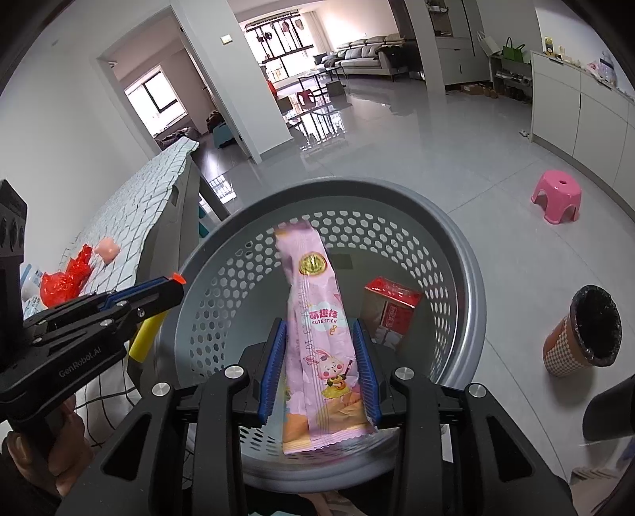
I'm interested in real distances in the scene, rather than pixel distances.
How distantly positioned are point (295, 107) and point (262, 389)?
3.960 m

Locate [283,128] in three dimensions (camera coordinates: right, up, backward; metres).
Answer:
(-0.332, 1.381, -2.061)

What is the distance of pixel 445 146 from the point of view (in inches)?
56.97

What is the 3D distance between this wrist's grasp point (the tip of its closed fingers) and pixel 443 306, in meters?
0.103

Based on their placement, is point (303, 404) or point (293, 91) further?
point (293, 91)

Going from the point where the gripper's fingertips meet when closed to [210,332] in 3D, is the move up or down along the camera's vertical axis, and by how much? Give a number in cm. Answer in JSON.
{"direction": "down", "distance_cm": 3.0}

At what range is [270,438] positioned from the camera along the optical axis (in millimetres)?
178

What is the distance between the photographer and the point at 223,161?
2.649m

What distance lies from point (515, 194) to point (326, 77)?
495.3 cm

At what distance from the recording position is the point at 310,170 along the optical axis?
5.698 ft

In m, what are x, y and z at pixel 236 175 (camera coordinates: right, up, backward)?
(-0.803, 0.941, -2.174)

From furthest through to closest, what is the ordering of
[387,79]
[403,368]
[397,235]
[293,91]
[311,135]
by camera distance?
[293,91]
[387,79]
[311,135]
[397,235]
[403,368]

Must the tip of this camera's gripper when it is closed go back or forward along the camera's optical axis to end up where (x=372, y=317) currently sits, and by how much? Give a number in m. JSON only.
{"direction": "forward", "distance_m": 0.102}

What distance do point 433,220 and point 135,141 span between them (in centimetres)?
246.2

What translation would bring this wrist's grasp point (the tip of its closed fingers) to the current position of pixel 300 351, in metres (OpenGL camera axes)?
(-0.009, 0.001, 0.026)

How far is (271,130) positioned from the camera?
6.651ft

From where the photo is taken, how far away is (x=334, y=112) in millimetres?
2560

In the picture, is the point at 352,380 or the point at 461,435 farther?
the point at 352,380

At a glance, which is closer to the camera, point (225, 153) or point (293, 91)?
point (225, 153)

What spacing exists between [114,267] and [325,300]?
325mm

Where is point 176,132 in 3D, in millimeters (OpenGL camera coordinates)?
(-2547, 2486, -3323)

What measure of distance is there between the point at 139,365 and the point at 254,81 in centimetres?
229.5

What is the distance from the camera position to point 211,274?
248mm

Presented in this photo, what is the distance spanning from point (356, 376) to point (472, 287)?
8.2 centimetres

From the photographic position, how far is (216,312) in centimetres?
25.7

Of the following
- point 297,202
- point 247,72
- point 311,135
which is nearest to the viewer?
point 297,202

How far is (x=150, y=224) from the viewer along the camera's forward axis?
0.286 m
